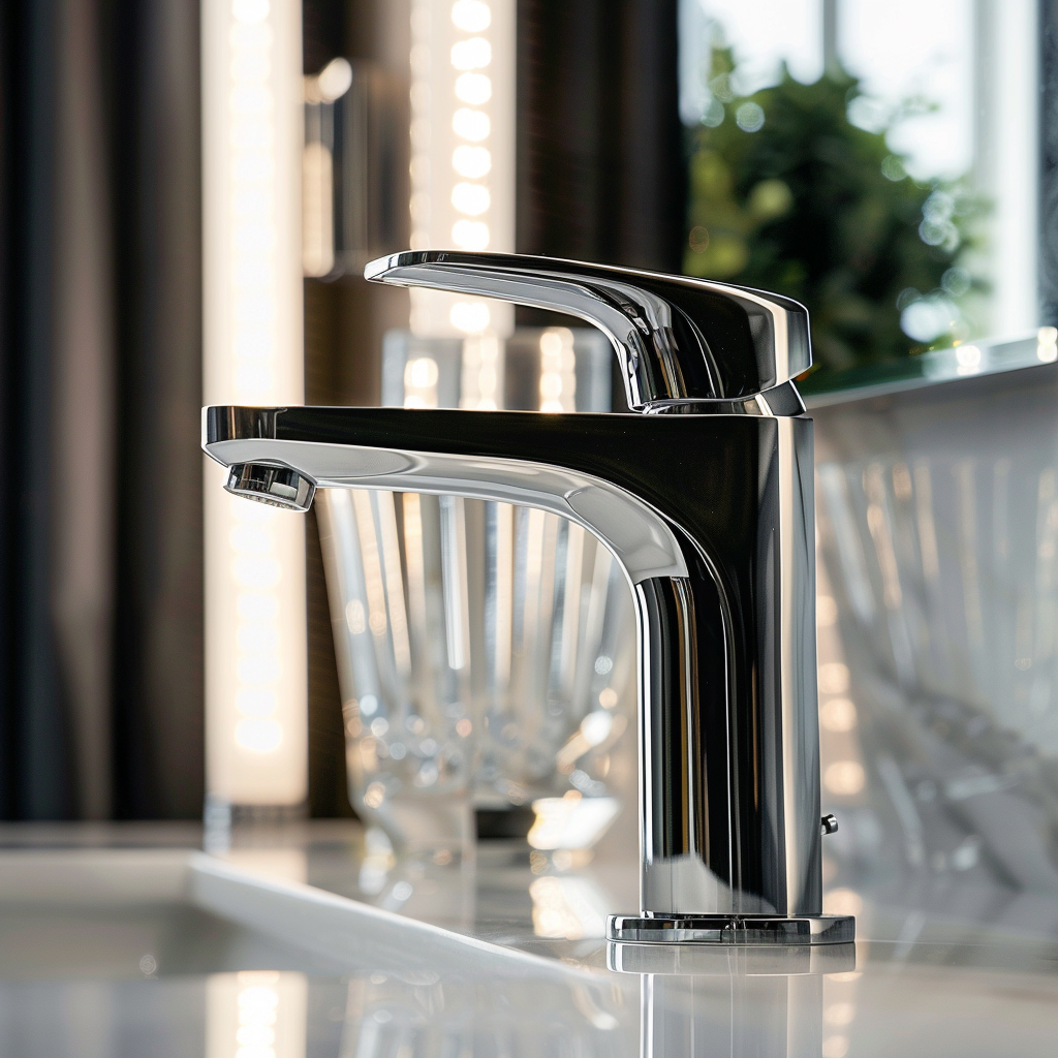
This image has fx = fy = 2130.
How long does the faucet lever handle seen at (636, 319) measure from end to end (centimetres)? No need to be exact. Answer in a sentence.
In real life, the faucet lever handle seen at (636, 319) is about 10cm long.

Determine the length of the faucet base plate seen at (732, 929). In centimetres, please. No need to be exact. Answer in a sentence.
The longest side of the faucet base plate seen at (732, 929) is approximately 5cm.

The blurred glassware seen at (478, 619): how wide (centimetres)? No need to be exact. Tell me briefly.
In reality, the blurred glassware seen at (478, 619) is 9cm wide.

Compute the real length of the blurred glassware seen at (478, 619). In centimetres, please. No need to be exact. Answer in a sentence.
Judging from the image, the blurred glassware seen at (478, 619) is about 16cm long.

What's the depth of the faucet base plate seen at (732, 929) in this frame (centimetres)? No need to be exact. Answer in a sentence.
The range from the camera to the faucet base plate seen at (732, 929) is 45cm.

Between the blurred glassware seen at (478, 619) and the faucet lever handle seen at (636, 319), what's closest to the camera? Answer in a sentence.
Of the blurred glassware seen at (478, 619) and the faucet lever handle seen at (636, 319), the lower depth value goes to the faucet lever handle.

